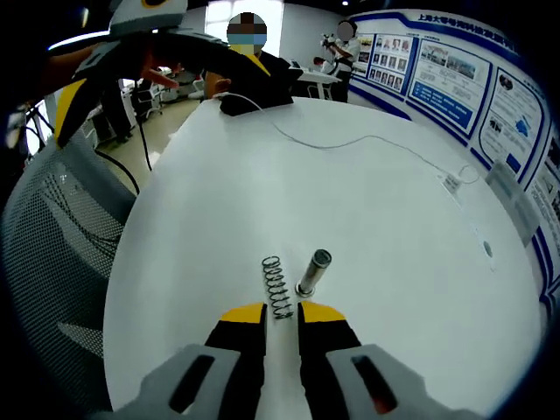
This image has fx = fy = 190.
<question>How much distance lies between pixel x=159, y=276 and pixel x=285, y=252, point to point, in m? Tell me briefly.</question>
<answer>~0.124 metres</answer>
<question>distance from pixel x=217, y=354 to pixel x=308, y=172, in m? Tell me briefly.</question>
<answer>Roughly 0.240 metres.</answer>
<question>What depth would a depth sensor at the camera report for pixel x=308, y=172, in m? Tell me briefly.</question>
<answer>0.254 metres or so.</answer>
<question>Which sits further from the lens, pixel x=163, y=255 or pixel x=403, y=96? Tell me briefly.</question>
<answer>pixel x=403, y=96</answer>
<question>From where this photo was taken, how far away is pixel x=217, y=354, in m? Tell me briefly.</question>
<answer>I'd say 0.050 metres.</answer>
